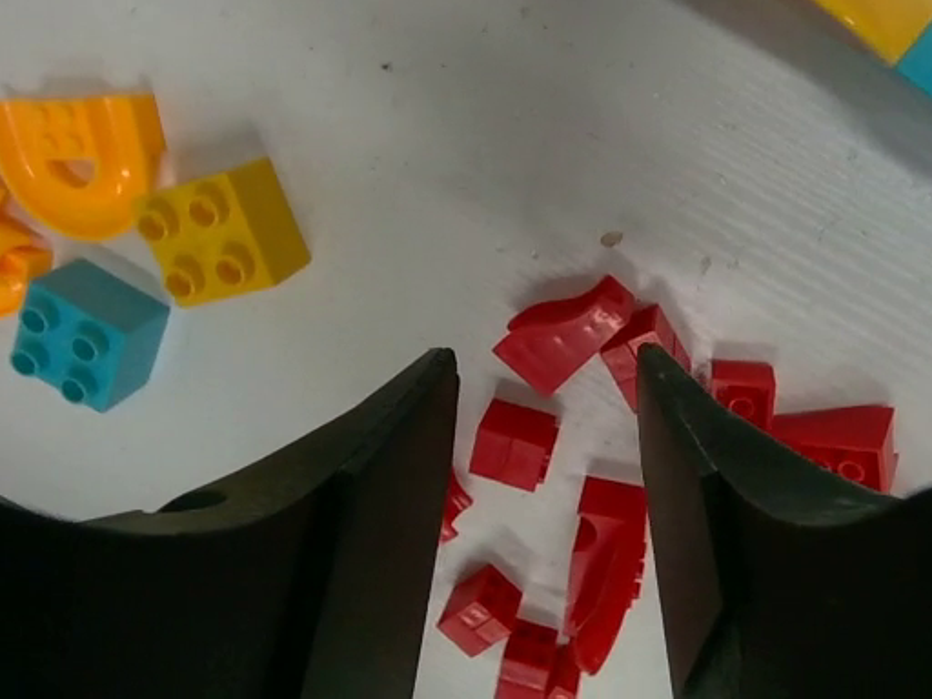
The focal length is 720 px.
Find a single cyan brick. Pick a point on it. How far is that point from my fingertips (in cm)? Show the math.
Where the fingertips would meet: pixel (546, 360), depth ≈ 14.9 cm
Single cyan brick: pixel (88, 337), depth ≈ 19.7 cm
Ahead = object depth − fingertip depth = 19.7 − 14.9 = 4.8 cm
Right of the fingertips ≈ -12.8 cm
Down from the fingertips ≈ 0.0 cm
Total distance = √(ahead² + right² + down²) = √(4.8² + (-12.8)² + 0.0²) = 13.7 cm
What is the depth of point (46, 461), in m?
0.25
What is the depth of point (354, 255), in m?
0.20
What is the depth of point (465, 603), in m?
0.22
